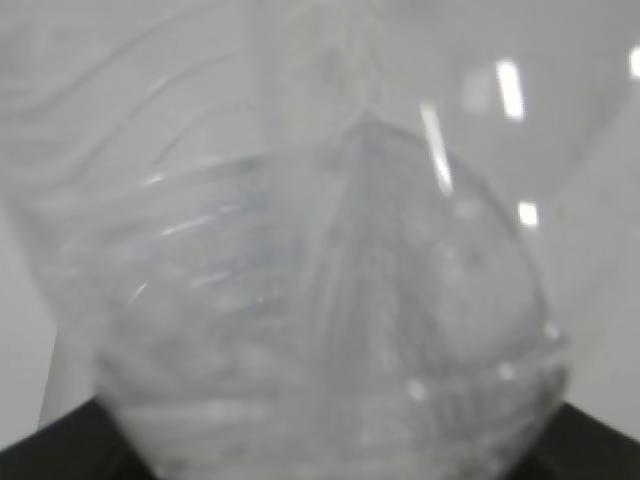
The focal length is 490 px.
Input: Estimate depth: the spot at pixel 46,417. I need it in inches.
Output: The distance between the camera and the spot at pixel 46,417 comes out to 14.1 in.
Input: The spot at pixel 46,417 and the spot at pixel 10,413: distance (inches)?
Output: The spot at pixel 46,417 and the spot at pixel 10,413 sit about 1.0 in from each other.
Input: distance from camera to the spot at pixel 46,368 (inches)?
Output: The camera is separated from the spot at pixel 46,368 by 14.6 in.
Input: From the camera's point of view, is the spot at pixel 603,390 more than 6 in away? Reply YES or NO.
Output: YES
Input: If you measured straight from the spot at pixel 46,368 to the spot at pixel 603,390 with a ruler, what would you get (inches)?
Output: The distance of the spot at pixel 46,368 from the spot at pixel 603,390 is about 14.8 in.
